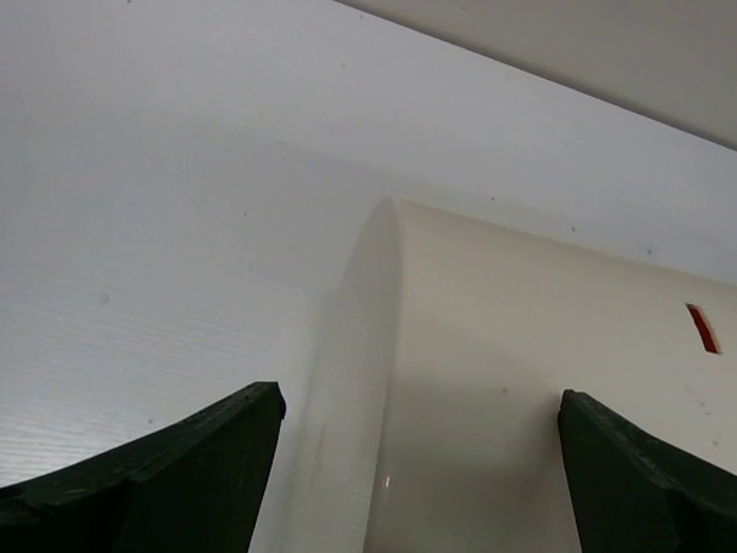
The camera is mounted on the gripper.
(1) Can you see the cream box? Yes or no?
Solution: yes
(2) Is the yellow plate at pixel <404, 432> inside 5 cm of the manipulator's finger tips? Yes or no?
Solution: There isn't a yellow plate in this view.
